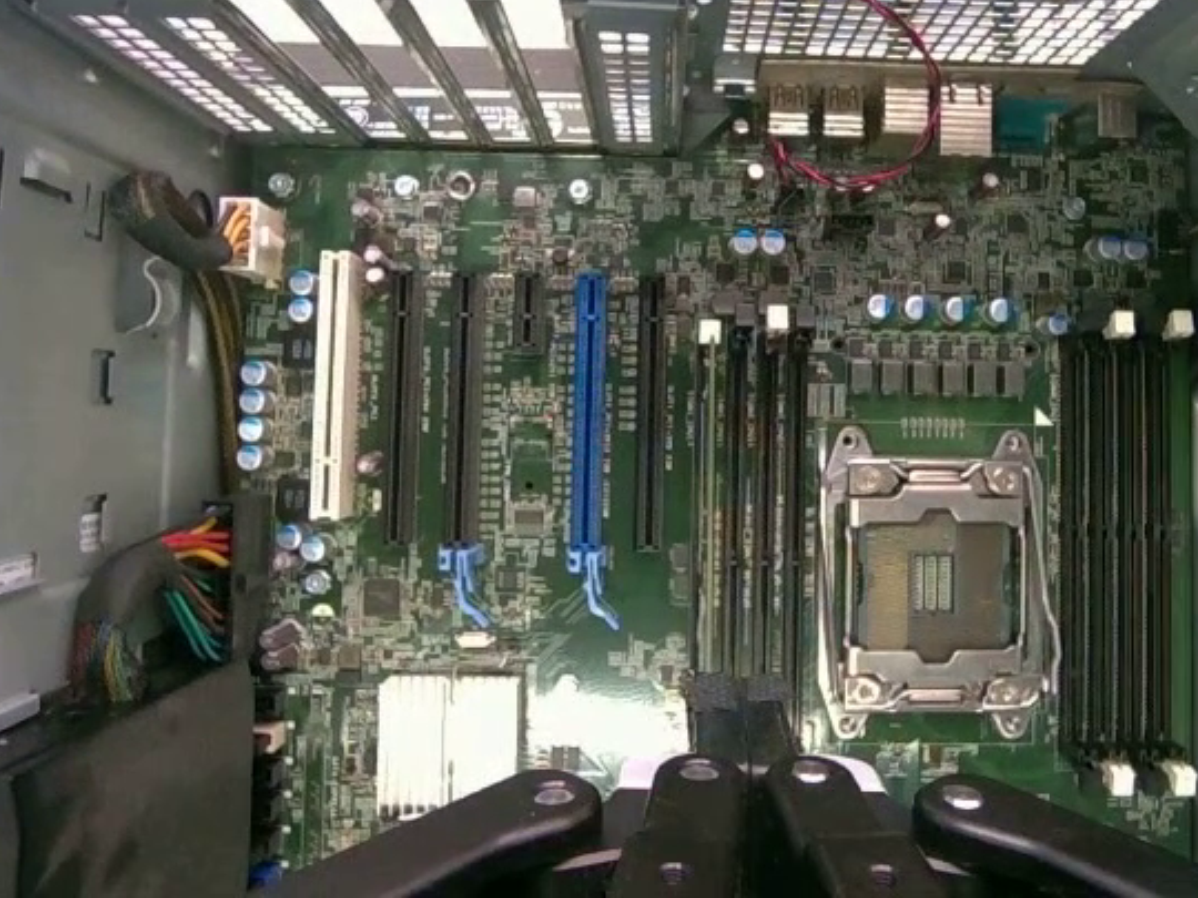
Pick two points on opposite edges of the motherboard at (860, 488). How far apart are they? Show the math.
Actual size ~ 30.8 cm
Edge pixels: (275, 497), (1184, 484)
Size in the image = sqrt((1184 - 275)**2 + (497 - 484)**2) = 909 px
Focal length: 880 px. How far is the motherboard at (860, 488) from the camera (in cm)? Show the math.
Depth = focal length * actual size / size in the image = 880 * 30.8 / 909 = 29.8 cm
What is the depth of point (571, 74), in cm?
23.5
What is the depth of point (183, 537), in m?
0.248
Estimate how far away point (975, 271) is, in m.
0.304
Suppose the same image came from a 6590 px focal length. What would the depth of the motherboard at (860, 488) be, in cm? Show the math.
Depth = focal length * actual size / size in the image = 6590 * 30.8 / 909 = 223.3 cm
